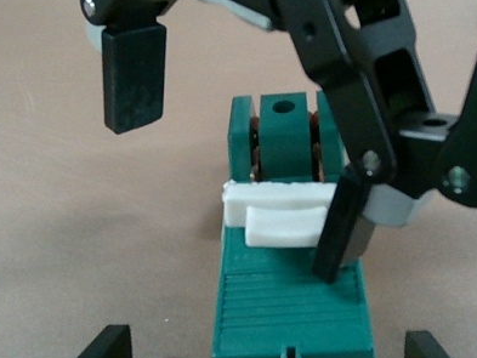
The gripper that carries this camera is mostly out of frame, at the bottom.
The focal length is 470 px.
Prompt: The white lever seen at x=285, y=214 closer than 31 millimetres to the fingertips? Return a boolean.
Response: False

